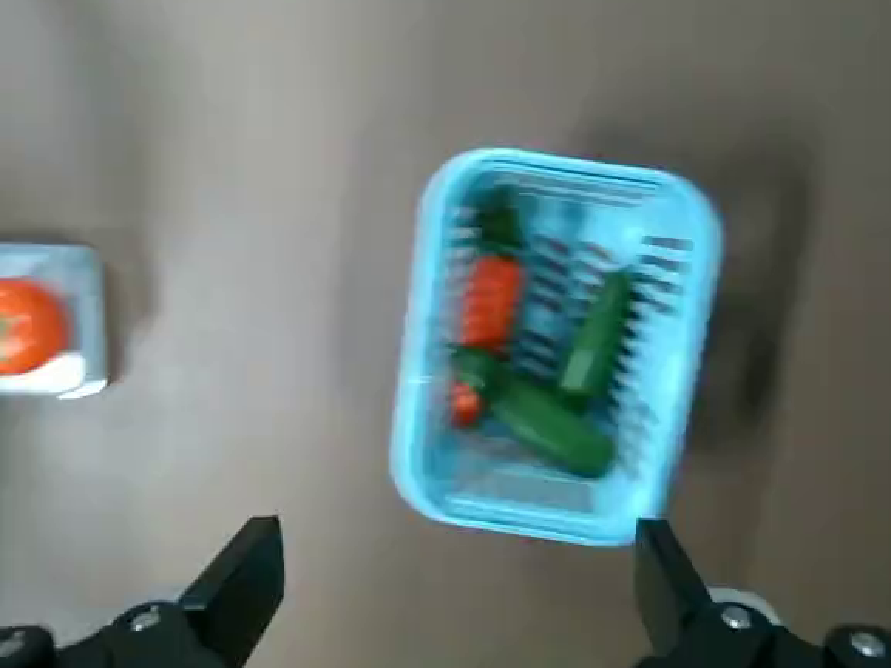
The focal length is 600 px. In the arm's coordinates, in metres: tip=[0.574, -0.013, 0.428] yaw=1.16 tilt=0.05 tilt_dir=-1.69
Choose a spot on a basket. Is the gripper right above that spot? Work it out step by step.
Basket: pixel (595, 218)
Spot straight below the gripper: (507, 319)
Gap right in the picture ≈ 0.081 m
Gap up in the picture ≈ 0.091 m
Picture right, in the arm's axes = (cos(yaw), sin(yaw)) = (cos(1.16), sin(1.16)) = (0.399, 0.917)
Picture up, in the arm's axes = (-sin(yaw), cos(yaw)) = (-0.917, 0.399)
Move = gap right × picture right + gap up × picture up = 0.081 × (0.399, 0.917) + 0.091 × (-0.917, 0.399) = (-0.051, 0.111) m
New position = tip + move = (0.574, -0.013) + (-0.051, 0.111) = (0.523, 0.098) m
Length of the move = √((-0.051)² + 0.111²) = 0.122 m
Lined up (within 0.02 m)? 0.122 ≥ 0.02, so no
